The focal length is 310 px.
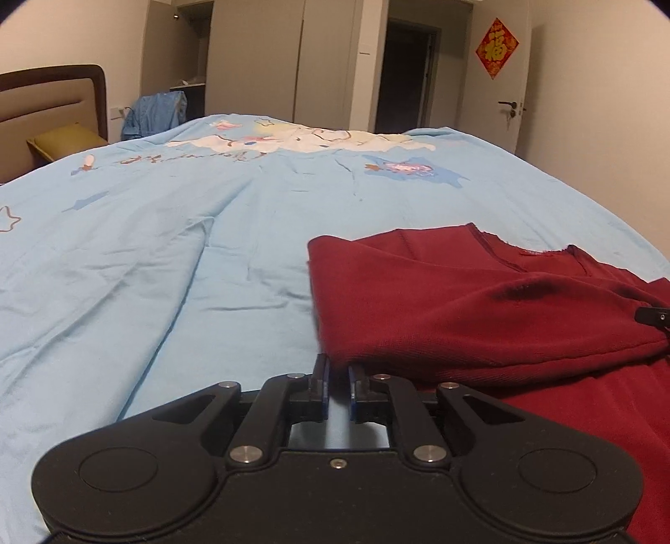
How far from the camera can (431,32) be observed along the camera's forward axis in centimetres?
283.8

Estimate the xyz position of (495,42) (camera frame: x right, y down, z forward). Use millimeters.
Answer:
(1205, -1906, 1631)

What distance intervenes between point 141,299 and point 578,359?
0.316 m

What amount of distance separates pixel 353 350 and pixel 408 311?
0.159ft

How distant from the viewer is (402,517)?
0.146 feet

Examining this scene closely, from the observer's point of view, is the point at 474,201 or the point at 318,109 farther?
the point at 318,109

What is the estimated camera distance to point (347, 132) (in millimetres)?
1255

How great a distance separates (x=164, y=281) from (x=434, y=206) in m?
0.388

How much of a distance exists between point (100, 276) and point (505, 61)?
257.9cm

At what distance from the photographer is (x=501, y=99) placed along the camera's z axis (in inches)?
69.21

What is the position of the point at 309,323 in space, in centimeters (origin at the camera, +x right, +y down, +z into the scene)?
(-2.0, 2.4, 20.8)

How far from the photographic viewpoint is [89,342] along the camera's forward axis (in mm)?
148

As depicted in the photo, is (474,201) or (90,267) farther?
(474,201)

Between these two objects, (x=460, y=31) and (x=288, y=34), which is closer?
(x=288, y=34)

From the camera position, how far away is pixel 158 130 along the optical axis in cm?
185.9

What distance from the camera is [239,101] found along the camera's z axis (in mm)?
2246

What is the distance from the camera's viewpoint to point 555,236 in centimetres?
41.7
